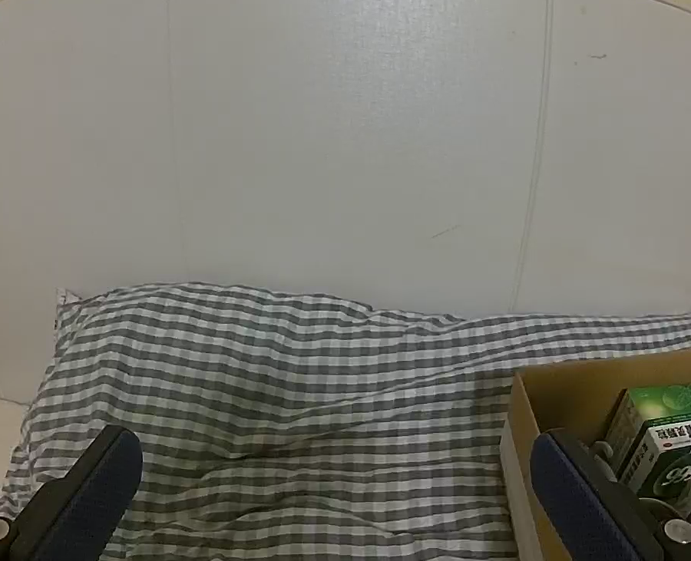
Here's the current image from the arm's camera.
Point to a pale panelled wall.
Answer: <277, 117>
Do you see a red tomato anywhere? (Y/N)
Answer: N
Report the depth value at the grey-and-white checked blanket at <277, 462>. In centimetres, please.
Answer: It's about 38.6 cm away.
